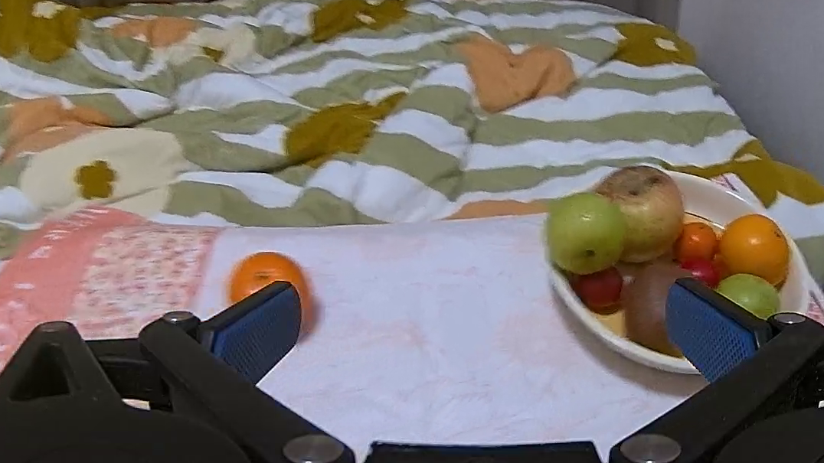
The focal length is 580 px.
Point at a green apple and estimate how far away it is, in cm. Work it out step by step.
Pixel: (583, 229)
Opposite edges: (574, 194), (597, 271)
Size in pixels = √((597 - 574)² + (271 - 194)²) = 80 px
Real size ≈ 5.1 cm
Distance = focal length × real size / size in pixels = 580 × 5.1 / 80 = 37.0 cm
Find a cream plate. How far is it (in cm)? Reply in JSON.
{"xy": [706, 201], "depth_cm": 45.5}
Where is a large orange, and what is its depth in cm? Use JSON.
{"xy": [753, 246], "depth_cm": 37.3}
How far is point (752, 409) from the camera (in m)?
0.070
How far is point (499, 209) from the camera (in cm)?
69.6
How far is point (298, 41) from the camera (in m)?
1.115
